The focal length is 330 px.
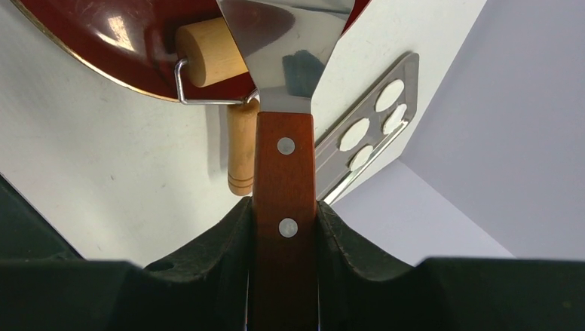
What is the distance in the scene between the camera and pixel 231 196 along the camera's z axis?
43.3 cm

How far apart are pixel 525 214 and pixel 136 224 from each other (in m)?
0.771

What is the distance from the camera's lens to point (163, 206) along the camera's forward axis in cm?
35.1

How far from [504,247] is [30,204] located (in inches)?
35.91

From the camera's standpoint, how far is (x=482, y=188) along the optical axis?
768 millimetres

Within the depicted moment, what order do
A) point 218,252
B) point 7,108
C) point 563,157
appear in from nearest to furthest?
point 218,252 → point 7,108 → point 563,157

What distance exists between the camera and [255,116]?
0.273 metres

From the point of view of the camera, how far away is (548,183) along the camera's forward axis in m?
0.646

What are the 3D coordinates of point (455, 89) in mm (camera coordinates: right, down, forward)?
(355, -166, 710)

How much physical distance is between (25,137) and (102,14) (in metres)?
0.095

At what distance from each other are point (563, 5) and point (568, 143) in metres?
0.237

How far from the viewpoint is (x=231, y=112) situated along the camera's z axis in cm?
27.2

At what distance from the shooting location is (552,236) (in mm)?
686

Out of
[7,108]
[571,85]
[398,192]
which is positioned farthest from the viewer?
[398,192]

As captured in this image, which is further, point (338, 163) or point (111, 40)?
point (338, 163)

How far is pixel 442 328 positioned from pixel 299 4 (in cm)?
12.4

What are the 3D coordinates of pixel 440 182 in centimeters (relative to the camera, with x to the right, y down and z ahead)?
(38.9, 4.5, 86.0)

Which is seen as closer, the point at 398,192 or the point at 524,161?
the point at 524,161

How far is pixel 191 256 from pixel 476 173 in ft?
2.700

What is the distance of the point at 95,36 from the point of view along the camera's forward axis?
0.616 ft

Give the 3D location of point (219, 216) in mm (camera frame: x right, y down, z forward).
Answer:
(-100, 70, 449)

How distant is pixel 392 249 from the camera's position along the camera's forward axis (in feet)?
2.496

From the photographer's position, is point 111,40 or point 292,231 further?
point 111,40
